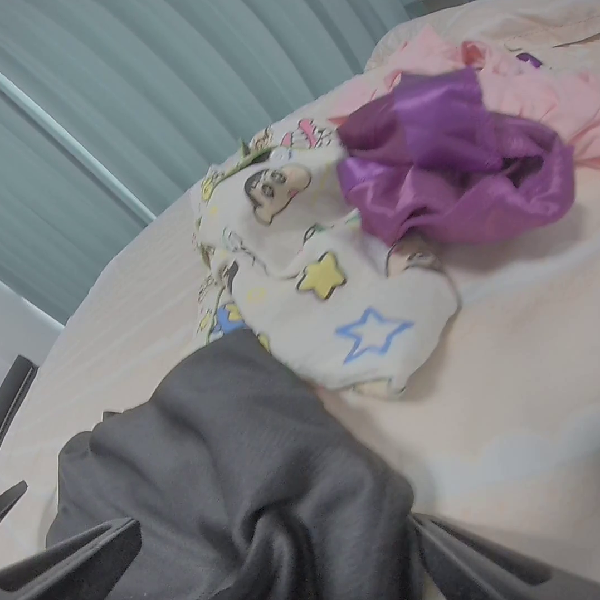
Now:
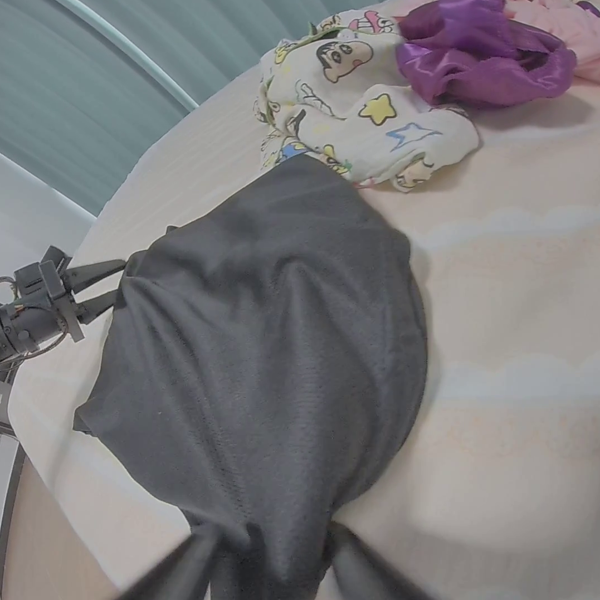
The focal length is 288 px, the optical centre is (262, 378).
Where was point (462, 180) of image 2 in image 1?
[441, 381]
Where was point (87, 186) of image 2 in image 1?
[54, 295]
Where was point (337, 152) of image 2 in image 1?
[276, 349]
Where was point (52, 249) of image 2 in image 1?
[20, 358]
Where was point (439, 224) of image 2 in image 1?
[416, 462]
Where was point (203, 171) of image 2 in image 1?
[148, 310]
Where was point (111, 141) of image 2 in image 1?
[75, 252]
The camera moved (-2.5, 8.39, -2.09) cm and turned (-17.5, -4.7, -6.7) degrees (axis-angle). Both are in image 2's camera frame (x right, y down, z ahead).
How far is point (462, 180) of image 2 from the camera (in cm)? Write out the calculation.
Same point in image 1: (441, 381)
Lens distortion: too large to triangulate
Depth: about 11.6 cm
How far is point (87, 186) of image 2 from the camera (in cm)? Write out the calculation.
Same point in image 1: (54, 295)
Lens distortion: too large to triangulate
Depth: about 184.9 cm
